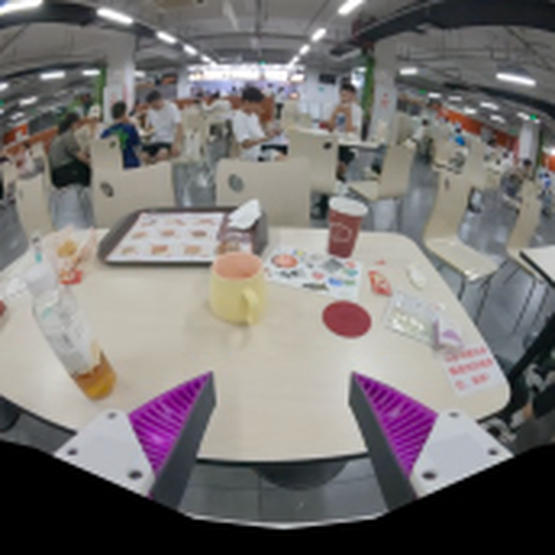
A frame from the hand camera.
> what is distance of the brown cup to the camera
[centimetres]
approx. 61.1 centimeters
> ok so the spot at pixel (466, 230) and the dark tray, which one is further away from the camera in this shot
the spot at pixel (466, 230)
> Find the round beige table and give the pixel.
(246, 382)
